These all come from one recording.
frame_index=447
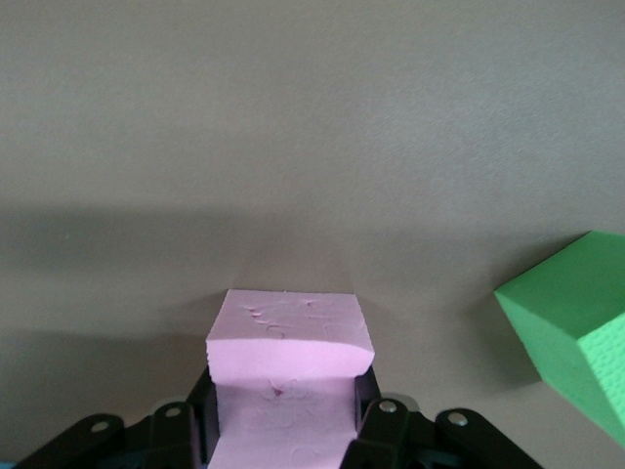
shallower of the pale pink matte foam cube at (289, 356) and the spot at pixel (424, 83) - The pale pink matte foam cube at (289, 356)
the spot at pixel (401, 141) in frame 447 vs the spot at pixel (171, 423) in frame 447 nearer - The spot at pixel (171, 423) in frame 447
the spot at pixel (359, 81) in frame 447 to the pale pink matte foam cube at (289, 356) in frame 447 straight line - 5 inches
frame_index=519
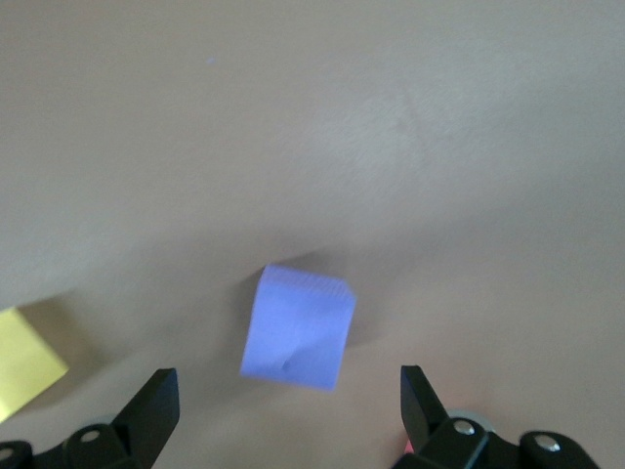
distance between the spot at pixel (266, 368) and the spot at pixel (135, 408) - 5 inches
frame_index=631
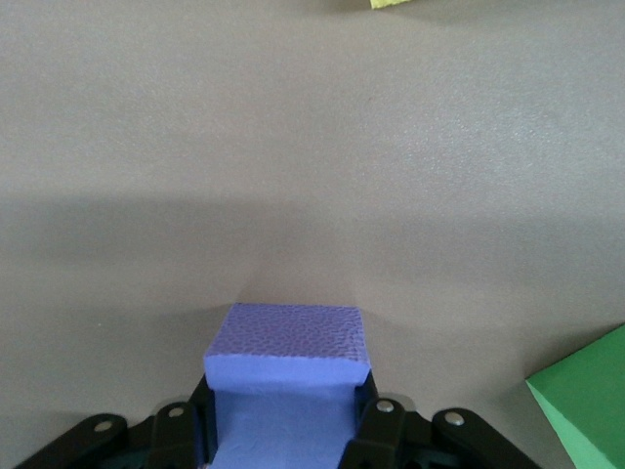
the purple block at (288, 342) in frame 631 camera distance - 5 inches
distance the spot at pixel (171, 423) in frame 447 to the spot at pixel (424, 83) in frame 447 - 7 inches
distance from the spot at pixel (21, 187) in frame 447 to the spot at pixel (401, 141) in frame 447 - 7 inches
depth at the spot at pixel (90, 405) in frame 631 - 8 inches
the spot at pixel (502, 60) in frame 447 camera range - 7 inches
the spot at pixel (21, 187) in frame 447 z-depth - 7 inches
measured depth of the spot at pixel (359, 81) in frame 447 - 7 inches
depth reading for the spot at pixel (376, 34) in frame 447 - 7 inches
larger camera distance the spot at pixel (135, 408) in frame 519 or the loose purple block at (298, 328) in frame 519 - The loose purple block at (298, 328) in frame 519
